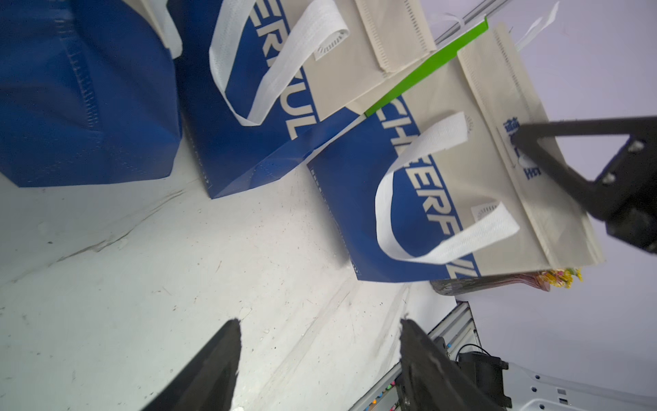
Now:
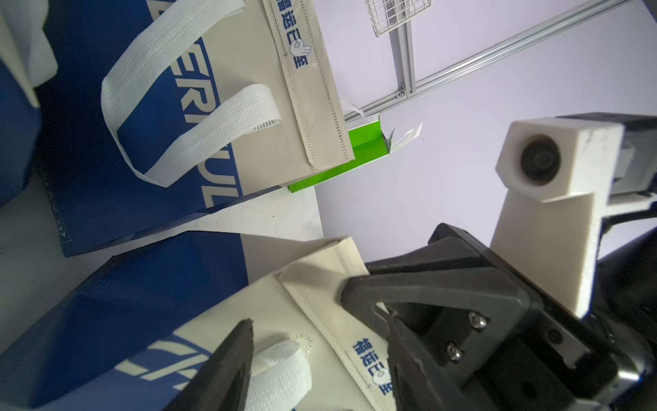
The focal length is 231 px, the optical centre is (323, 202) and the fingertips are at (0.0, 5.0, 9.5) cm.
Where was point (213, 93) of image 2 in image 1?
[286, 31]
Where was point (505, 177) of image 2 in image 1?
out of view
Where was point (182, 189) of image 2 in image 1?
[272, 125]
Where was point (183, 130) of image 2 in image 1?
[266, 71]
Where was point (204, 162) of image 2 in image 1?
[285, 97]
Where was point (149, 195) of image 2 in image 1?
[252, 139]
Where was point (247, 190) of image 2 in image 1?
[323, 114]
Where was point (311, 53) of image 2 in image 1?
out of view
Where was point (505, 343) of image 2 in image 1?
out of view
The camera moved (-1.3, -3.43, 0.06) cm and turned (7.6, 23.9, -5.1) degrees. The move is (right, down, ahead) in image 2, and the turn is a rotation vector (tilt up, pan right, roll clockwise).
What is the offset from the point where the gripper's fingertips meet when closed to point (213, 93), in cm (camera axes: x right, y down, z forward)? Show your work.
Same point in image 1: (286, 31)
Lens distortion: small
Without the rotation = (286, 31) rotated by (-7.6, -23.9, 5.1) degrees = (199, 47)
Disparity in y = 47 - 93 = -46 px
Pixels from centre = 47 - 202 = -155 px
Depth = (focal length × move down - pixels from centre × move ahead) / disparity = (231 × (-3.43) - (-155) × 0.06) / (-46) = (-792.33 - (-9.3)) / (-46) = -783.03 / (-46) = 17.0 cm
Right of the camera ≈ -8.1 cm
Down from the camera ≈ -7.5 cm
Offset = (right, down, depth) - fingertips = (-8.1, -7.5, 17.0) - (0.0, 5.0, 9.5) = (-8.1, -12.5, 7.5) cm
Is that point where the fingertips would close? no
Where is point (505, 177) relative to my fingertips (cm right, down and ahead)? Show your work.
Same point in image 1: out of view, so can't triangulate
Estimated depth ≈ 12.1 cm
Right of the camera = (x - centre x) × depth / focal length = (505 - 323) × 12.1 / 231 = 9.5 cm
Down from the camera = (y - centre y) × depth / focal length = (177 - 202) × 12.1 / 231 = -1.3 cm
Offset = (right, down, depth) - fingertips = (9.5, -1.3, 12.1) - (0.0, 5.0, 9.5) = (9.5, -6.3, 2.6) cm
Is that point where the fingertips would close? no
